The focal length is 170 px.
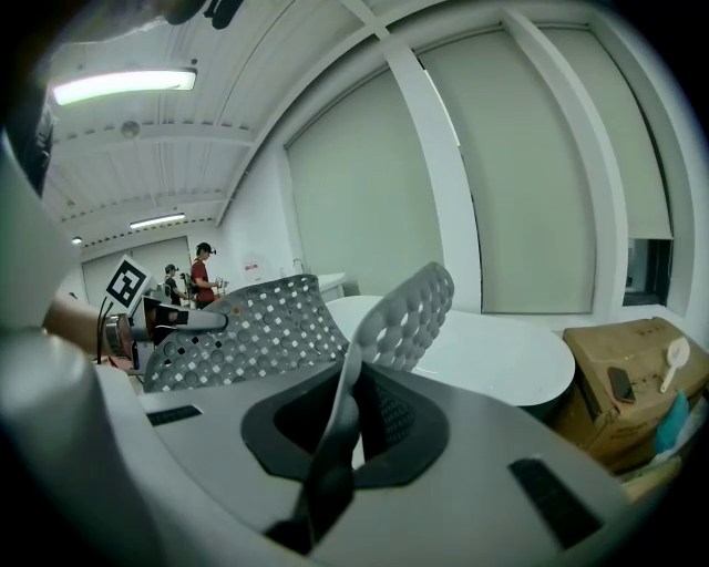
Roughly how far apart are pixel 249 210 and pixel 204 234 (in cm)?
312.7

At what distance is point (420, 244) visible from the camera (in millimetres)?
1137

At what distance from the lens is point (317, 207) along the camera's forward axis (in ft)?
5.47

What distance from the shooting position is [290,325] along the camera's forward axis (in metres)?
0.26

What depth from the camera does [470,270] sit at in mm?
858

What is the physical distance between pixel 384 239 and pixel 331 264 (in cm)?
67.2

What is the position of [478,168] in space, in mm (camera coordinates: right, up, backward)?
(755, 696, -772)

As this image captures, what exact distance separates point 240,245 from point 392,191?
130.39 inches

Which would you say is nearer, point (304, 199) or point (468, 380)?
point (468, 380)

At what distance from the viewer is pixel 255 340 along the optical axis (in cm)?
24.5

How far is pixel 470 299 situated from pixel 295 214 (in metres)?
2.00

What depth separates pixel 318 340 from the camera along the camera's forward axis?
271mm

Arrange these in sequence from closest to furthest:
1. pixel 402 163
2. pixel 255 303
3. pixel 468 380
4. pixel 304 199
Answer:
1. pixel 255 303
2. pixel 468 380
3. pixel 402 163
4. pixel 304 199

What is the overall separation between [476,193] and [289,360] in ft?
4.05

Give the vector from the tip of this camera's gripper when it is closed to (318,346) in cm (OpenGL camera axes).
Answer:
(-5.5, -5.5, -16.1)

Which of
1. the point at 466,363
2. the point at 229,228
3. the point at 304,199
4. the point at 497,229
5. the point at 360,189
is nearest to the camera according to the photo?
the point at 466,363

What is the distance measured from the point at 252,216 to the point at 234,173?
1.00 metres

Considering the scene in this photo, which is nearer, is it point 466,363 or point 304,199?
point 466,363

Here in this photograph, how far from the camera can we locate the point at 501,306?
88.2cm

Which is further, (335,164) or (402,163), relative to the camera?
(335,164)

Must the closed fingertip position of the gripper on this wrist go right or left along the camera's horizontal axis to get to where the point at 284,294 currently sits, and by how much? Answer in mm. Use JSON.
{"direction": "left", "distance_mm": 115}

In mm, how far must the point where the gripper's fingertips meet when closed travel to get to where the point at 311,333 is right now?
179

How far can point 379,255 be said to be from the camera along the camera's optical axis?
136.7 cm

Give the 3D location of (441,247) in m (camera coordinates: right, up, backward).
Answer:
(0.585, 0.234, -1.049)

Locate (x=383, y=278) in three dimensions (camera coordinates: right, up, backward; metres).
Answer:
(0.243, 0.029, -1.398)

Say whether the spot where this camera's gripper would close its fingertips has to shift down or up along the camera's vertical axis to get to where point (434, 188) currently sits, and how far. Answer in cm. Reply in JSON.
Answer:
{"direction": "up", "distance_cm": 60.8}

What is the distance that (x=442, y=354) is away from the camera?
0.73 m
